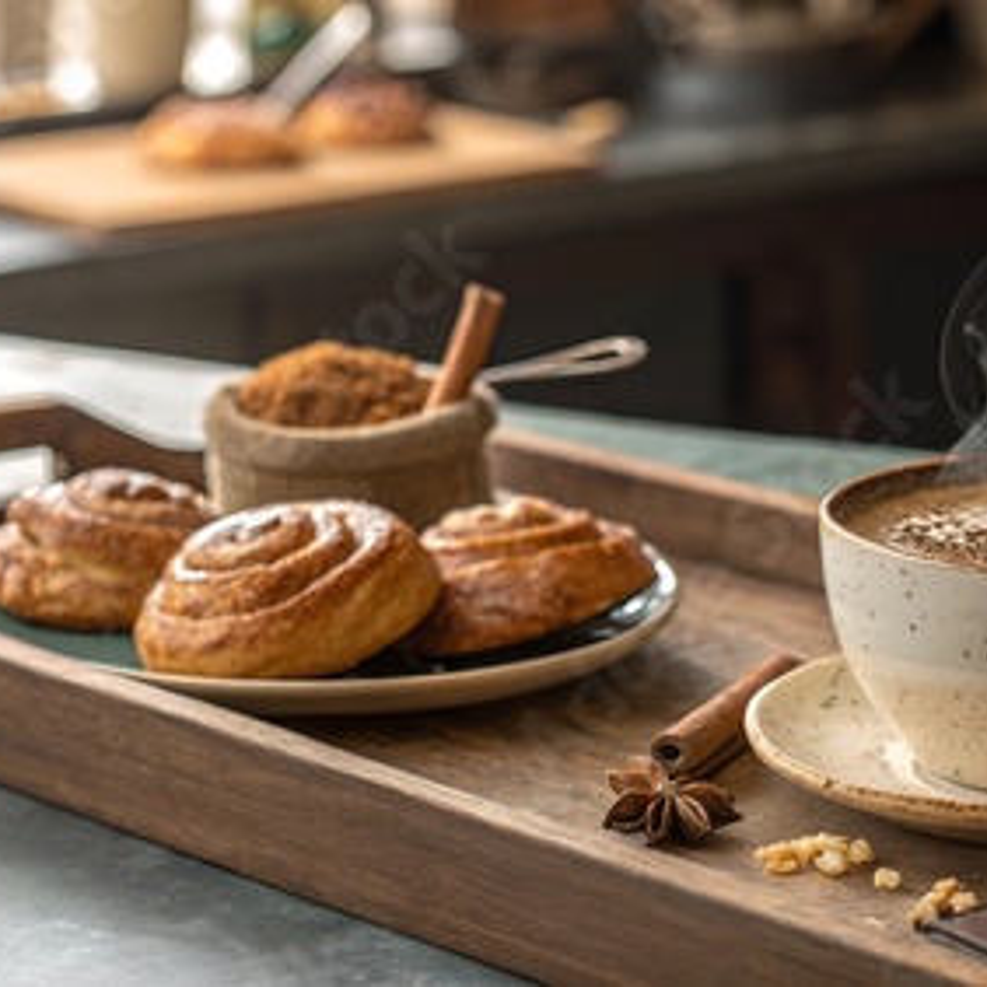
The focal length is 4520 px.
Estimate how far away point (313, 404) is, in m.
1.29
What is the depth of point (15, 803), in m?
1.18
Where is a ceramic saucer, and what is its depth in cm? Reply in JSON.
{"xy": [915, 799], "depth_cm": 109.7}
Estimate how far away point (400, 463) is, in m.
1.28
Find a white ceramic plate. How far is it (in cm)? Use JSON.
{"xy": [376, 673], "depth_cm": 120.1}
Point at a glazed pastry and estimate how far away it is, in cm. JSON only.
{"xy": [288, 593], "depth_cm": 118.2}
